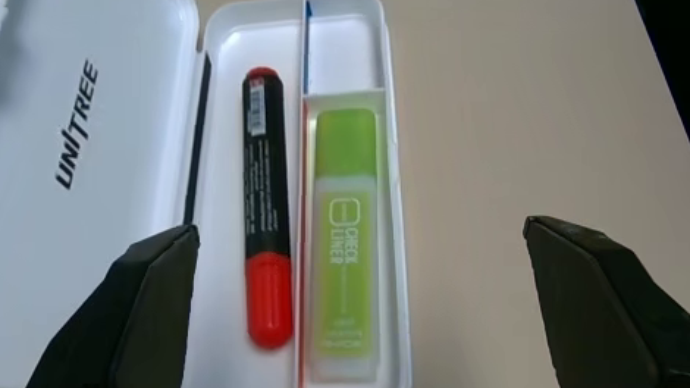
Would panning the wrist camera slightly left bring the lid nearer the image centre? yes
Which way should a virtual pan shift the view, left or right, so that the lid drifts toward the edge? right
